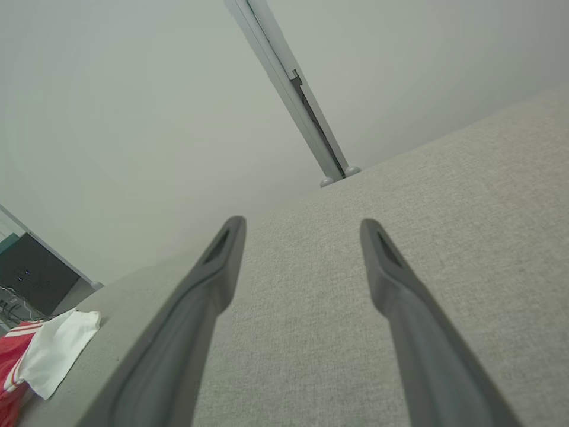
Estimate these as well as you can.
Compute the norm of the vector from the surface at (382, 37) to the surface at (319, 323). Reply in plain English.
Approximately 54.7 centimeters.
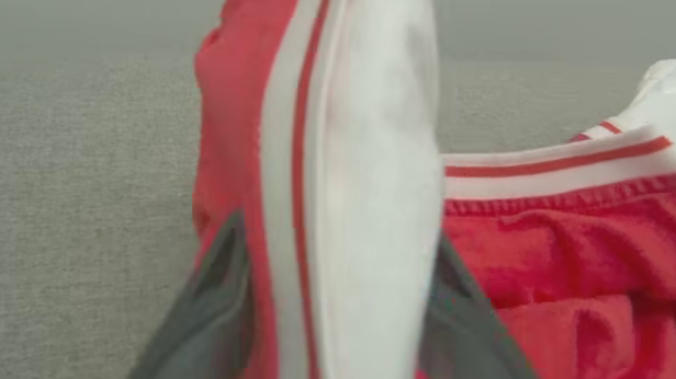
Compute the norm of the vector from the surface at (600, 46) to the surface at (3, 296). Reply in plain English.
Approximately 77.1 centimeters.
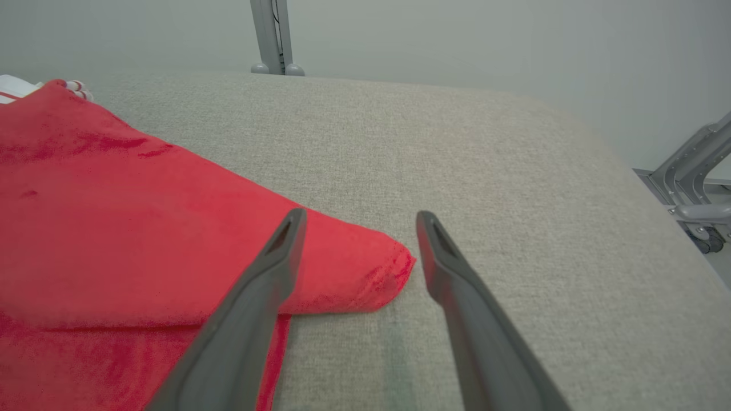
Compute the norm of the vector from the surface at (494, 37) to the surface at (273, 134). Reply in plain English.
Approximately 49.4 centimeters.
